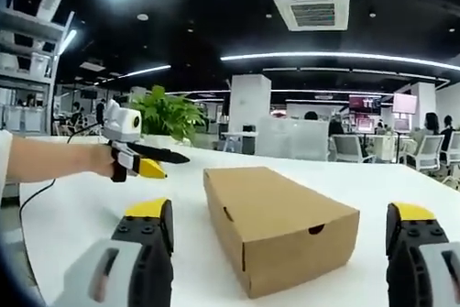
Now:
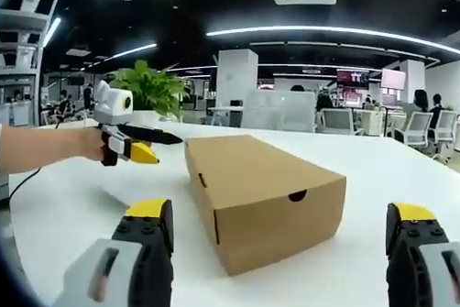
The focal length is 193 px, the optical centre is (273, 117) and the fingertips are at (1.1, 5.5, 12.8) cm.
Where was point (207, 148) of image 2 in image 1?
[227, 179]
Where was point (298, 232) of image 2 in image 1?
[314, 260]
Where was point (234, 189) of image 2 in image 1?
[257, 222]
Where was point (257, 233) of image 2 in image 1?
[278, 261]
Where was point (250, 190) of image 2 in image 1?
[273, 224]
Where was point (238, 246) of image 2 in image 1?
[260, 273]
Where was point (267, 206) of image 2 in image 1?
[289, 238]
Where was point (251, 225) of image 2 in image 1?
[274, 255]
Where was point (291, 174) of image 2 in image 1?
[309, 208]
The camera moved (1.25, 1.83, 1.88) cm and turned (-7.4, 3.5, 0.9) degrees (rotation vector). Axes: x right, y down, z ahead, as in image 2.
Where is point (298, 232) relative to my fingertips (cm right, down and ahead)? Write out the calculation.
Match in image 1: (314, 260)
Lens distortion: too large to triangulate
Estimated depth ≈ 18.2 cm
Right of the camera ≈ 2.7 cm
Down from the camera ≈ 12.5 cm
From the fingertips = (right, down, depth) − fingertips = (2.7, 12.5, 18.2) − (1.1, 5.5, 12.8) = (1.6, 7.0, 5.4) cm
Is that point where the fingertips would close? no
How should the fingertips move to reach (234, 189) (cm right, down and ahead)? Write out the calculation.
Match in image 1: (257, 222)
Lens distortion: too large to triangulate
Estimated depth ≈ 17.6 cm
Right of the camera ≈ -3.8 cm
Down from the camera ≈ 7.0 cm
From the fingertips = (right, down, depth) − fingertips = (-3.8, 7.0, 17.6) − (1.1, 5.5, 12.8) = (-4.9, 1.5, 4.8) cm
Is that point where the fingertips would close? no
